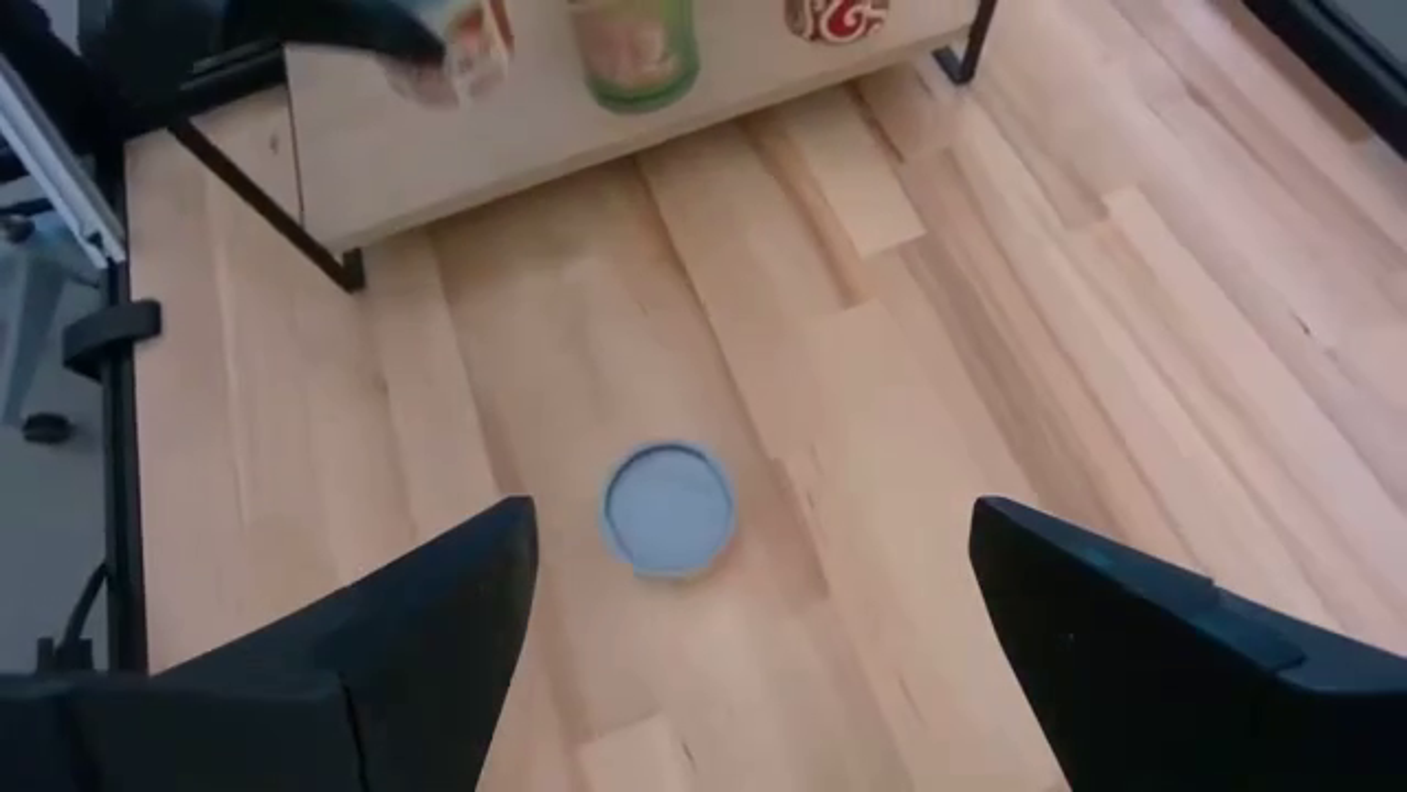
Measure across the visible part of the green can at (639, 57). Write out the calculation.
Real span ≈ 6.4 cm
Edge pixels: (581, 57), (698, 57)
Apparent span = 698 - 581 = 117 px
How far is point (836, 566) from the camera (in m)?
0.340
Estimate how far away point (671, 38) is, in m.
0.369
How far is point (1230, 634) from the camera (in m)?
0.064
